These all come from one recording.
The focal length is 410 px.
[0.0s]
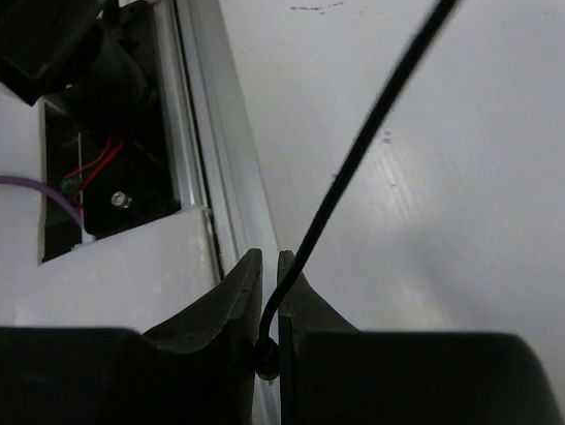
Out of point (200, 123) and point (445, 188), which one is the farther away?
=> point (200, 123)
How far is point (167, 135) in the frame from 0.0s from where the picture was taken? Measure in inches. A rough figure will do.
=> approximately 11 in
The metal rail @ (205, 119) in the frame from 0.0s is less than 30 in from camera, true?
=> yes
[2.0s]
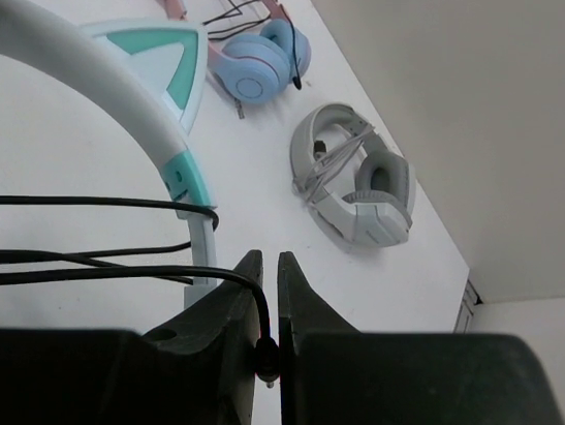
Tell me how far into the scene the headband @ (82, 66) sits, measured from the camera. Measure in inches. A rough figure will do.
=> approximately 5 in
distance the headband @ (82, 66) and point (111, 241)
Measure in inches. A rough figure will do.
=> approximately 10 in
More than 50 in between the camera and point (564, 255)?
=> no
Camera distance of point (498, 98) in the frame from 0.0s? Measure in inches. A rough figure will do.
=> approximately 9 in
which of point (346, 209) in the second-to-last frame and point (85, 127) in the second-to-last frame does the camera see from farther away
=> point (85, 127) in the second-to-last frame
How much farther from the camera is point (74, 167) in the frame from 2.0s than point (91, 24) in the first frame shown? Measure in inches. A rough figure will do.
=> 6 in
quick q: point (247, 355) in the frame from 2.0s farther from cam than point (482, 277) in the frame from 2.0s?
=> no
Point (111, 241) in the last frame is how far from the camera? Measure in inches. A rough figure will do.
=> approximately 15 in
